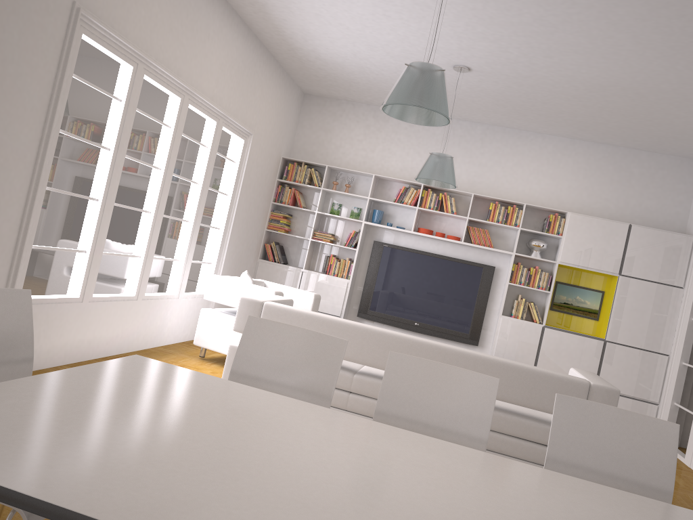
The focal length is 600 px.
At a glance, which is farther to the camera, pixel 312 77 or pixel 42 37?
pixel 312 77

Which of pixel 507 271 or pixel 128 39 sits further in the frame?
pixel 507 271

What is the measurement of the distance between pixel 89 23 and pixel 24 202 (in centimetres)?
130

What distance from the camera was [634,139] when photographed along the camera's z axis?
24.3ft

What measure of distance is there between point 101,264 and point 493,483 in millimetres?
4015

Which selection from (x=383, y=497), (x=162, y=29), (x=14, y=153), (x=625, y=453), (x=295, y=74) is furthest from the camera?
(x=295, y=74)

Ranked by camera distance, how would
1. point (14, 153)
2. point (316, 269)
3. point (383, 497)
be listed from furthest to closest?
point (316, 269) → point (14, 153) → point (383, 497)

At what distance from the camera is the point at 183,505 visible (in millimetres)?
1192

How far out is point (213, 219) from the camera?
6785 millimetres

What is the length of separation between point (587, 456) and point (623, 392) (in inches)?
219

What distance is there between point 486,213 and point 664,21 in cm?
385

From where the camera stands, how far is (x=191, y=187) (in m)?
6.11

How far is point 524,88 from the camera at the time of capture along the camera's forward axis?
21.3 ft

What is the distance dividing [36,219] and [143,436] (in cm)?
303

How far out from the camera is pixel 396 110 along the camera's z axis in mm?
3943

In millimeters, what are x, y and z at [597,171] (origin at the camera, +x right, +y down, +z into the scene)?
(3297, -996, 7890)

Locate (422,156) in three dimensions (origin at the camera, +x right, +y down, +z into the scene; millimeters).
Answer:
(1060, -1271, 8354)

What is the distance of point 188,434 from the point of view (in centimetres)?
160

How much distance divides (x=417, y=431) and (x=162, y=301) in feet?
13.3

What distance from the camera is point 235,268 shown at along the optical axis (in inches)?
299

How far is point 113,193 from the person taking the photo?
478 centimetres

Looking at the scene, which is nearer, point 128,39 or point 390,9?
point 128,39

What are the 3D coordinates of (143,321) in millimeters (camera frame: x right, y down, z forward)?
(-1917, 696, 5656)
